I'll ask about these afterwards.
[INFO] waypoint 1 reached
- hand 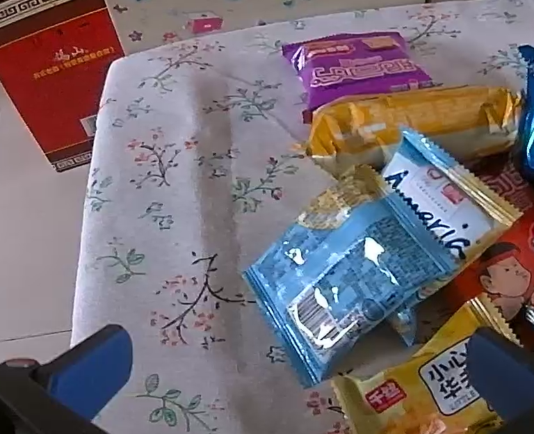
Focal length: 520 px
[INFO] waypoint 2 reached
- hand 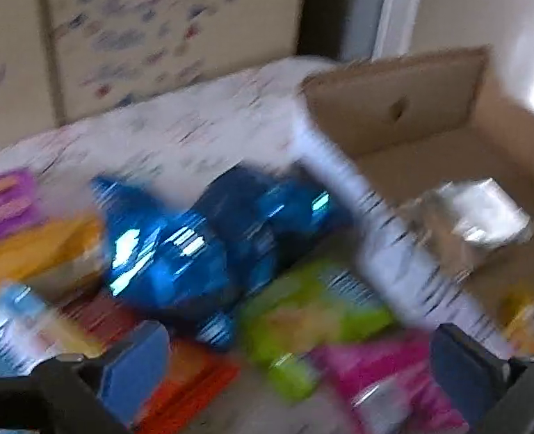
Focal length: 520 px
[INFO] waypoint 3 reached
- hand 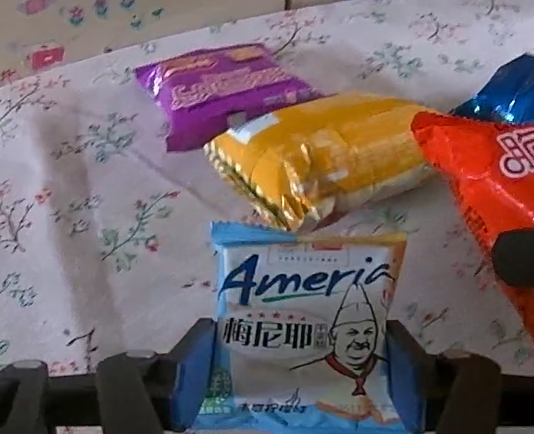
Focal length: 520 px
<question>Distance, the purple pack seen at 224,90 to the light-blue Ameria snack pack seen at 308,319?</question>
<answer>~6.5 inches</answer>
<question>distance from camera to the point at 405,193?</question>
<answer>The depth is 10.1 inches.</answer>
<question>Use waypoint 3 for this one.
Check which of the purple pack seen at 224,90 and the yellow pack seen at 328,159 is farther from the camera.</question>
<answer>The purple pack is the more distant one.</answer>
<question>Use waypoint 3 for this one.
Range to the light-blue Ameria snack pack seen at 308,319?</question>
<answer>Roughly 5.1 inches.</answer>
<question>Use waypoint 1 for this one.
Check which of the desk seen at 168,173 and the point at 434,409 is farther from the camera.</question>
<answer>The desk seen at 168,173 is further away.</answer>
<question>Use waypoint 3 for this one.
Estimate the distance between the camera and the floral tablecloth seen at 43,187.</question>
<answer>Depth: 10.2 inches.</answer>
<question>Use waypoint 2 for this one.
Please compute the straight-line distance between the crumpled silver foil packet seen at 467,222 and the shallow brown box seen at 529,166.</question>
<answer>I'd say 5.4 inches.</answer>
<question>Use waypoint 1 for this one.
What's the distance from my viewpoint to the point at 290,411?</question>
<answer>Around 8.5 inches.</answer>
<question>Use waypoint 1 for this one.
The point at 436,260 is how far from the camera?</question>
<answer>The camera is 7.9 inches from the point at 436,260.</answer>
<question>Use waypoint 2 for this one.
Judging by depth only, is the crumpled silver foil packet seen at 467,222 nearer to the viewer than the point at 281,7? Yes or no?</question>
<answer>Yes</answer>
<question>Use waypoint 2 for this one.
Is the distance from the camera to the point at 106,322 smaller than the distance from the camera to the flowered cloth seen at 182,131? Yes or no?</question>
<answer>Yes</answer>
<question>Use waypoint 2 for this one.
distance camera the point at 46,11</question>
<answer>Around 13.9 inches.</answer>
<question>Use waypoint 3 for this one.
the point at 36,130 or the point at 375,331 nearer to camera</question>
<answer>The point at 375,331, by the look of it.</answer>
